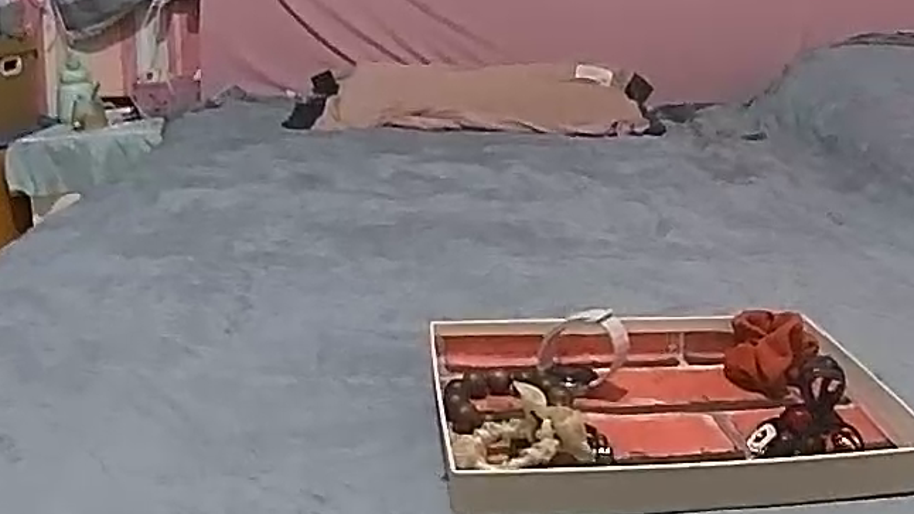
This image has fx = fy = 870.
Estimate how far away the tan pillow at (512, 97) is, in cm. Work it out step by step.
Actual size ≈ 69.8 cm
Edge pixels: (335, 93), (645, 101)
Size in the image = √((645 − 335)² + (101 − 93)²) = 310 px
Depth = focal length × actual size ÷ size in the image = 870 × 69.8 ÷ 310 = 195.9 cm
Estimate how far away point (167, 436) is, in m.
0.58
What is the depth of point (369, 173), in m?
1.32
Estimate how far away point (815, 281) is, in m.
0.92
